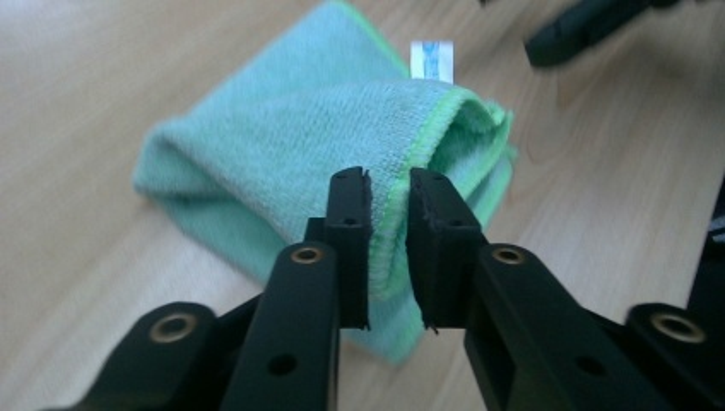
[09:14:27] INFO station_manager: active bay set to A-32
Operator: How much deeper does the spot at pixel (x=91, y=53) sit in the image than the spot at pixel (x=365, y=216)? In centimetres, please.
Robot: 8.8 centimeters
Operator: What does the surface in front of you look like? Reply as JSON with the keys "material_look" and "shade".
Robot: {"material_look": "wood grain", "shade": "light brown"}
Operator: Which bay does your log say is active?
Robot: The log says the active bay is A-32.
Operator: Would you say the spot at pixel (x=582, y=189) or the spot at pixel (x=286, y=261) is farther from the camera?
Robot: the spot at pixel (x=582, y=189)
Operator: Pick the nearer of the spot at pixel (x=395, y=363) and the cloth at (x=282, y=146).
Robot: the cloth at (x=282, y=146)
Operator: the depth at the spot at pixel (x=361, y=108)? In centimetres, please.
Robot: 12.5 centimeters
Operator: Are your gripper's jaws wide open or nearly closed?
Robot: Nearly closed, with a narrow gap
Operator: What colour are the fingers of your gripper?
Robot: Black
